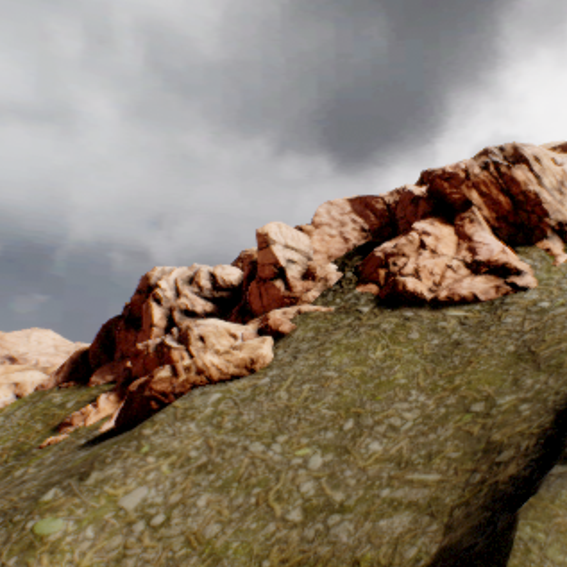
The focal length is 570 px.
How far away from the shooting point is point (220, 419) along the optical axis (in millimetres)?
34939

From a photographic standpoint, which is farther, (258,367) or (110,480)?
(258,367)

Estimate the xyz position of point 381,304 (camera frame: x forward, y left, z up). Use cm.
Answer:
(4563, -817, -175)

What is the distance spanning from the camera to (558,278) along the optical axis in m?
42.2

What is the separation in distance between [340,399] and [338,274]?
20.9 meters

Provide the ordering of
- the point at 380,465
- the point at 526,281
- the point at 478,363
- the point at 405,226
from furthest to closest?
the point at 405,226
the point at 526,281
the point at 478,363
the point at 380,465

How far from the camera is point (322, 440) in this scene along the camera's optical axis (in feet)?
99.9

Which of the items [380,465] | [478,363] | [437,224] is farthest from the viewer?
[437,224]

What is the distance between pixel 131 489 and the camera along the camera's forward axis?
99.7 ft

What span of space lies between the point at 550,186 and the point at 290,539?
40756 millimetres

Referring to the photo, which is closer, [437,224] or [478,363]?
[478,363]

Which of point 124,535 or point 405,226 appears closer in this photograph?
point 124,535

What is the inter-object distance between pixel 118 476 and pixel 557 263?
116 feet

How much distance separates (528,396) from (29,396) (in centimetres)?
5366

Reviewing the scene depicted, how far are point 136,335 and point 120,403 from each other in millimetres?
13422

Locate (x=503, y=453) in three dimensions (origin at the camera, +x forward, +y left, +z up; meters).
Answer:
(22.20, -8.97, -6.91)

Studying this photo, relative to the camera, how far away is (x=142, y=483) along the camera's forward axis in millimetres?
30658

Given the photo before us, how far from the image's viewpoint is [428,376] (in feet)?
111

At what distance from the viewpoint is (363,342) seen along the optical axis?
40564mm

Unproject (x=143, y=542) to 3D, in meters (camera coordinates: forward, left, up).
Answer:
(26.72, 5.79, -11.30)

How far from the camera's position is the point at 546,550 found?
1195 cm

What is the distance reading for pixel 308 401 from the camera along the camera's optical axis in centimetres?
3469

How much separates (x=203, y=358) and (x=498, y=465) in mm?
23389
